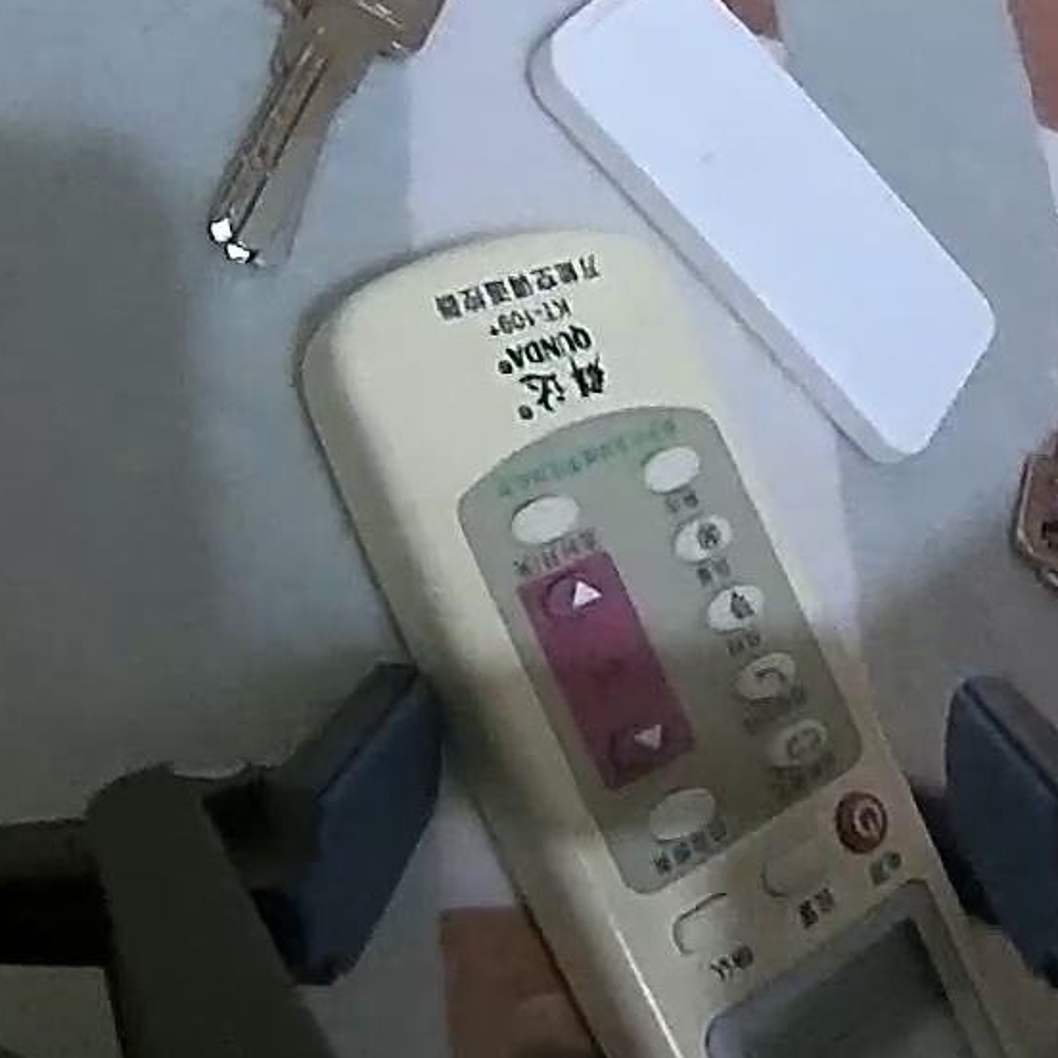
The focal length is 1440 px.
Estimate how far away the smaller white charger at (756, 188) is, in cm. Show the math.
Physical span ~ 8.5 cm
Endpoints: (589, 4), (952, 404)
Span in the image = sqrt((952 - 589)**2 + (404 - 4)**2) = 540 px
Distance = focal length * physical span / span in the image = 1440 * 8.5 / 540 = 22.7 cm
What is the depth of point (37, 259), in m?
0.16
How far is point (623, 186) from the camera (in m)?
0.21
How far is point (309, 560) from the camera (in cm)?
16.5
